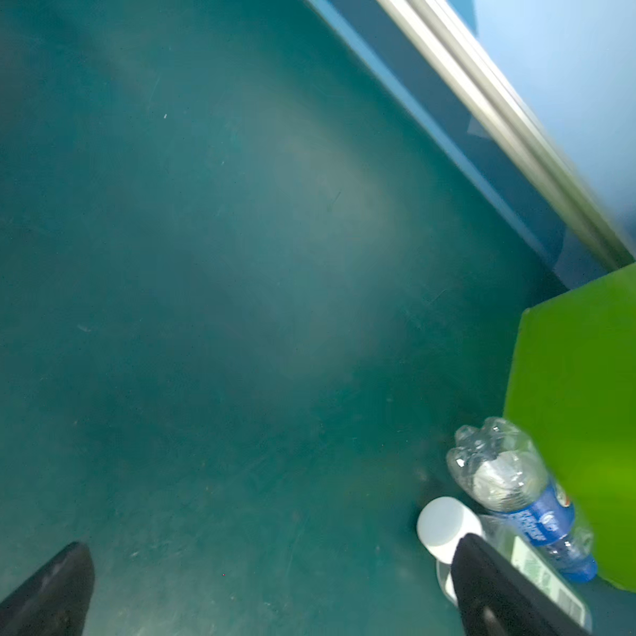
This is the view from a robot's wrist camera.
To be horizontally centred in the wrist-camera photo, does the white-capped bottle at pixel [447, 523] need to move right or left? Left.
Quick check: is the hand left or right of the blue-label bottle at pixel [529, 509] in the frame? Left.
